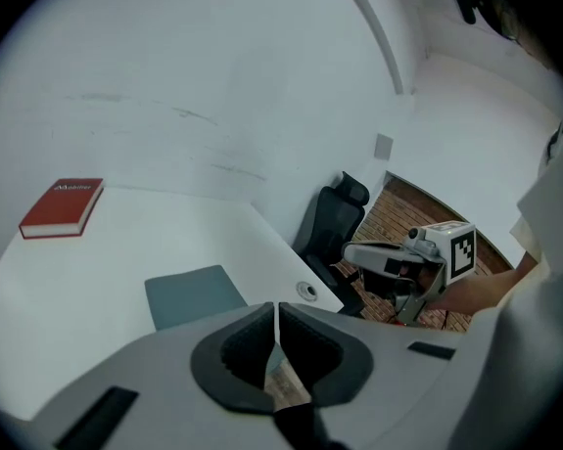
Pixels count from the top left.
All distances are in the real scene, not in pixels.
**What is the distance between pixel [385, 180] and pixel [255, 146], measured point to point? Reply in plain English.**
It's about 130.9 centimeters.

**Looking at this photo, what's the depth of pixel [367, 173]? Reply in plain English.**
Its depth is about 125.6 centimeters.

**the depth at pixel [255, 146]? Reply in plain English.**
It's about 56.8 centimeters away.

